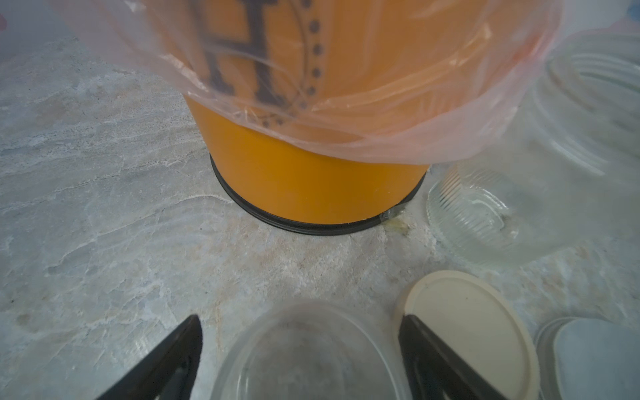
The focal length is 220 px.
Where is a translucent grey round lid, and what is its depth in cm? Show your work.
Position in the image: (310, 352)
Edge pixels: (230, 350), (393, 350)
Apparent size = 393 - 230 = 163 px
True size: about 11.1 cm
Distance from the camera = focal length * true size / apparent size = 220 * 11.1 / 163 = 15.0 cm
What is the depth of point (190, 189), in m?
0.216
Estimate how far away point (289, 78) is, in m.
0.084
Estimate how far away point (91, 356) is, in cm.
15.1
